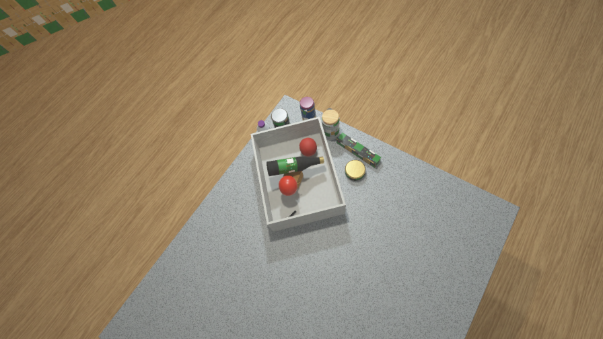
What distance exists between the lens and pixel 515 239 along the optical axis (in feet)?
5.777

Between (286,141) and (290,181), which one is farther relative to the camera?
(286,141)

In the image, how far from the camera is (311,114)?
1356 mm

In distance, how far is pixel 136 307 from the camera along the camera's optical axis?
1.201 m

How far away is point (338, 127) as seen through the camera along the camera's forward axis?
133.4cm

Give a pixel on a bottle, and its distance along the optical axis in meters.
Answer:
(291, 165), 1.230 meters

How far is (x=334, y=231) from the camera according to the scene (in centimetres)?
123.5

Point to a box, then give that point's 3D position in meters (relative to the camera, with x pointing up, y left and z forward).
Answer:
(359, 150), at (0.081, -0.244, 1.323)

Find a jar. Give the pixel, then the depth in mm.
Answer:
[331,124], 1275 mm

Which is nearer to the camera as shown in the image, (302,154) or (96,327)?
(302,154)

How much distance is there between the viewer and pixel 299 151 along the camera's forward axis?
139.1 centimetres

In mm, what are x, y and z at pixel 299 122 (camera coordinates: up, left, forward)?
(197, 7, 1312)

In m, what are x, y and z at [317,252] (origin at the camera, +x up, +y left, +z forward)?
(-0.322, -0.061, 1.209)

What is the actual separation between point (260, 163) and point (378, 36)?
1.726 m

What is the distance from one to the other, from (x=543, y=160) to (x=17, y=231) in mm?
3467

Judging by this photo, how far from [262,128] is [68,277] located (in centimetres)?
167.2

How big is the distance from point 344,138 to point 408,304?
686mm

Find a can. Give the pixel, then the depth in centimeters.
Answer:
(280, 118), 134.4 centimeters

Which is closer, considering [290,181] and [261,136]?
[290,181]

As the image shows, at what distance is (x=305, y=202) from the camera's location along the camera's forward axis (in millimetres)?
1292

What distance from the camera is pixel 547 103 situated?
81.69 inches
